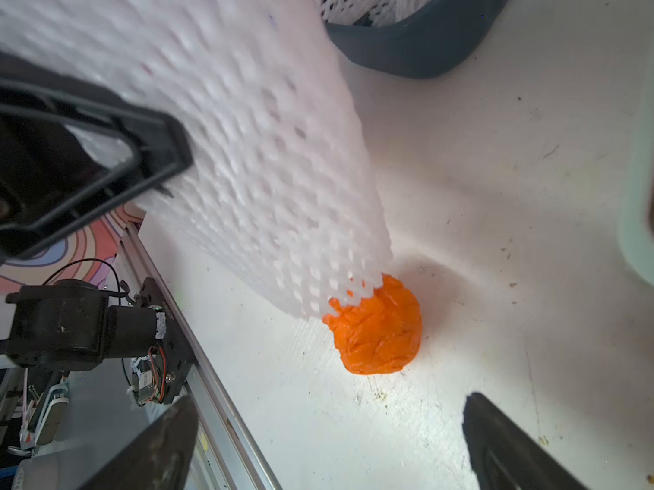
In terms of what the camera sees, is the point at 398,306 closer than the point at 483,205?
Yes

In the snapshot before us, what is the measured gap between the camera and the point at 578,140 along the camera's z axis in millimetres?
164

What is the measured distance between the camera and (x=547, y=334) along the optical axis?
0.509ft

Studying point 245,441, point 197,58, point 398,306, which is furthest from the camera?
point 245,441

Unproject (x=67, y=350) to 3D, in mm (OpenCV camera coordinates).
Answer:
(-276, 105, 314)

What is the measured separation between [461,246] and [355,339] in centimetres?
9.6

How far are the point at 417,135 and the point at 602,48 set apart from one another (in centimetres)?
11.3

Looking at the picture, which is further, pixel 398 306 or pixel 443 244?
pixel 443 244

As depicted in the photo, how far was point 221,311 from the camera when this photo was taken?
34.8 cm

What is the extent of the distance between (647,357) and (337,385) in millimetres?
180

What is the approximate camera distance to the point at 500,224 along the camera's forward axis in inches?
7.10

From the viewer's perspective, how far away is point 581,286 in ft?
0.49

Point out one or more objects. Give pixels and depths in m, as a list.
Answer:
- bare orange (374, 331): 0.155 m
- white table (516, 188): 0.179 m

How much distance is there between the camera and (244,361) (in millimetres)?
303

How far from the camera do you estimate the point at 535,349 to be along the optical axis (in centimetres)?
15.7

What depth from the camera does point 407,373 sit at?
0.20m

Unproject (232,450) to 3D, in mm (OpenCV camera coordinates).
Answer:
(-92, 187, 285)

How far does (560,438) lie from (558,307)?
6.1cm
